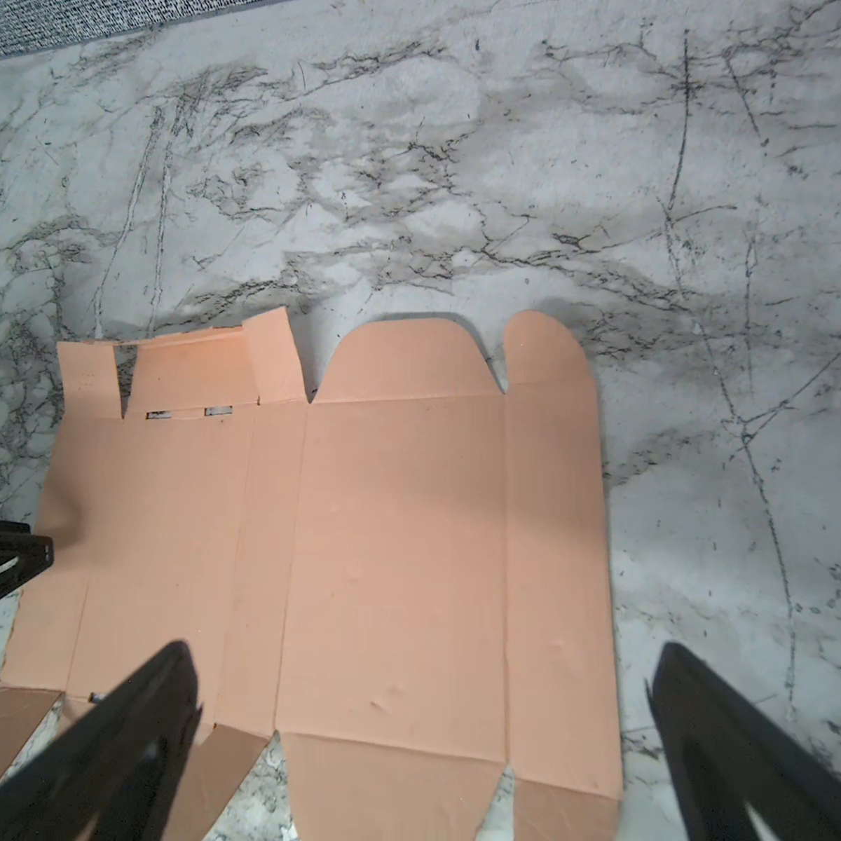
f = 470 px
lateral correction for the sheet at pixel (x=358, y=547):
1.4 in to the left
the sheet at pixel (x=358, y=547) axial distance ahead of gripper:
4.3 in
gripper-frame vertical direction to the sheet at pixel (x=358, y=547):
down
